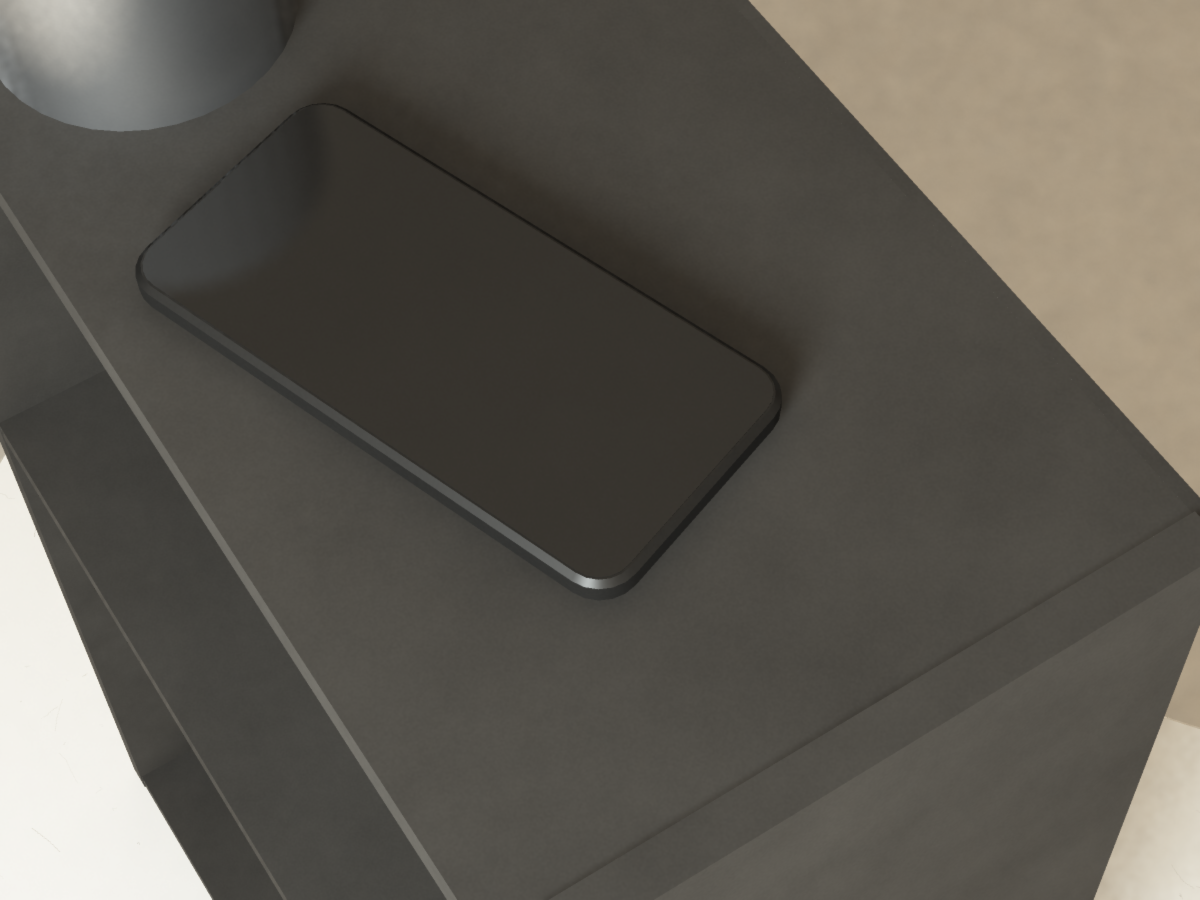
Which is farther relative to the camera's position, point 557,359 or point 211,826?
point 211,826

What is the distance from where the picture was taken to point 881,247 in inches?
23.45

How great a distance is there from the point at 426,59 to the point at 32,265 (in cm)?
31.4

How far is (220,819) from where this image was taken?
120.8 cm

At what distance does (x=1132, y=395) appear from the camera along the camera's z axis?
245.3 cm

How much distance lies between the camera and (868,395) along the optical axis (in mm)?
573

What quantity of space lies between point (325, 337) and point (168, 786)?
2.254ft

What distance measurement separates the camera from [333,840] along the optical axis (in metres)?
0.858

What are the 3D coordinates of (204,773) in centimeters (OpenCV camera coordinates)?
(-19.4, 15.9, 122.1)

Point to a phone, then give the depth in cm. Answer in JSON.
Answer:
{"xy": [463, 347], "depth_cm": 57.2}

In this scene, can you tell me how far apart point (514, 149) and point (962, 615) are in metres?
0.166

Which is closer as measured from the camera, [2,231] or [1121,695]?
[1121,695]

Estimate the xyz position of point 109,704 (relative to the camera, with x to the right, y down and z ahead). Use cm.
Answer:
(-23.0, 11.9, 116.4)

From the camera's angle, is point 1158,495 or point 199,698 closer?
point 1158,495

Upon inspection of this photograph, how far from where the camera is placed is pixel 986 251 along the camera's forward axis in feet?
8.371

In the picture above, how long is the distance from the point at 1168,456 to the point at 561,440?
1939 mm

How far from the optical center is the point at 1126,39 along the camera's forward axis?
270.3 cm

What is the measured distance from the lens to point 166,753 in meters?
1.217
